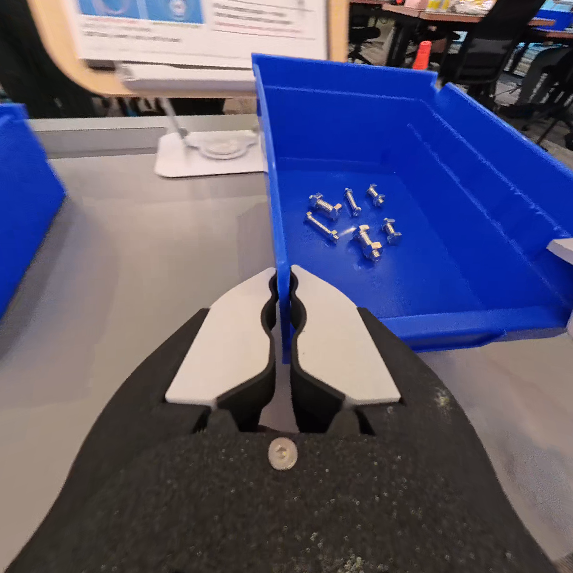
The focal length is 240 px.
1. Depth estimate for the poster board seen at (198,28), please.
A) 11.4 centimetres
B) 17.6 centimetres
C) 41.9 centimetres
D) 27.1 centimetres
D) 27.1 centimetres
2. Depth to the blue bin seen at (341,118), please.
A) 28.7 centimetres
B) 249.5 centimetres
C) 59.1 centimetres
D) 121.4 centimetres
A) 28.7 centimetres
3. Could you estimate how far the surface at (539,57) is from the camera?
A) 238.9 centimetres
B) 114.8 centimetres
A) 238.9 centimetres
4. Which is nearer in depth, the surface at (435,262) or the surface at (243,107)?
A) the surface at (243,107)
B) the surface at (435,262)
B) the surface at (435,262)
